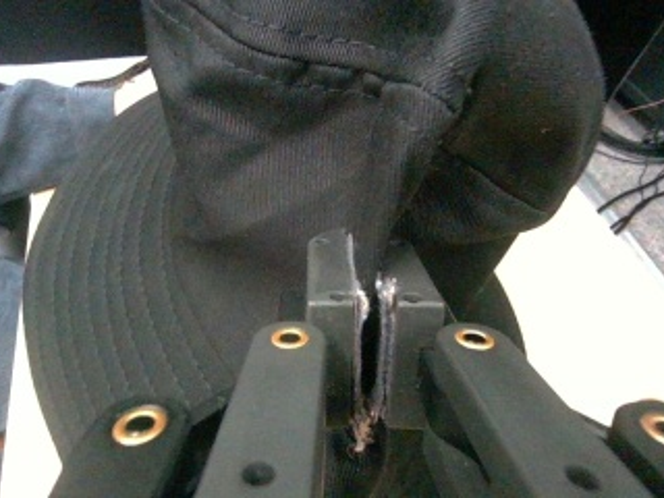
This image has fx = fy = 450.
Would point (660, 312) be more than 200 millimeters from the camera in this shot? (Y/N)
Y.
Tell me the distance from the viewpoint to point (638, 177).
1411 millimeters.
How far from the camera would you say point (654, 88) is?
1453 millimeters.
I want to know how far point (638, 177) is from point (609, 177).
92 millimeters.
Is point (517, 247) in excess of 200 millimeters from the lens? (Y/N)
Y.
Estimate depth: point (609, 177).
1402 millimeters.
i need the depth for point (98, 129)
450 millimeters.
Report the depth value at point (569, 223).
507 millimeters.
